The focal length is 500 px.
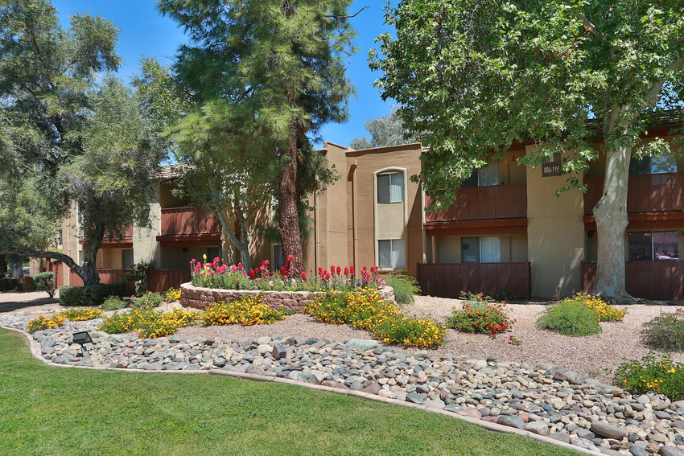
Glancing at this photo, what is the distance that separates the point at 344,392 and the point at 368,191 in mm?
16032

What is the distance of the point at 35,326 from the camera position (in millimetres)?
14344

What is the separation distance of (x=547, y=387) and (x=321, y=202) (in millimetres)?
16164

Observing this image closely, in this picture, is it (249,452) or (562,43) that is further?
(562,43)

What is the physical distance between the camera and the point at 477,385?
287 inches

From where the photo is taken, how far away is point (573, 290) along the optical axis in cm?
1802

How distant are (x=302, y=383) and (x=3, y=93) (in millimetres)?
20960

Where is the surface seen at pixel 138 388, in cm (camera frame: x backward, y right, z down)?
(-763, -297, 236)

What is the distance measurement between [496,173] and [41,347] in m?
16.5

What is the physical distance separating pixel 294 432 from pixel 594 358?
18.1 feet

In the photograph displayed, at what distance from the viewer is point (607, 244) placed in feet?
49.5

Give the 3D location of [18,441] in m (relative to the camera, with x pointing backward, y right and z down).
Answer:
(-5.80, -3.54, 2.34)

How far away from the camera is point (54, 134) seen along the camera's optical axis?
22.3 metres

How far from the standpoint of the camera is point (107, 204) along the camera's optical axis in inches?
861

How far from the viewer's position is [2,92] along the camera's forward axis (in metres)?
21.6

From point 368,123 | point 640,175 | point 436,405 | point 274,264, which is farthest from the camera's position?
point 368,123

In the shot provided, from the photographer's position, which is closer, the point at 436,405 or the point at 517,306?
the point at 436,405

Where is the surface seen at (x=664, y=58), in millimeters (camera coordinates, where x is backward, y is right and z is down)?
(-12621, 8547, -4503)

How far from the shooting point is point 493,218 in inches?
758

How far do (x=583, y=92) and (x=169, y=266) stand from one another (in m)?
22.8

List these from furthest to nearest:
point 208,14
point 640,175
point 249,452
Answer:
point 208,14 > point 640,175 > point 249,452

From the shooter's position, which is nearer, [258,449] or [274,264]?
[258,449]

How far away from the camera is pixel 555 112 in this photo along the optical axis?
13481 mm
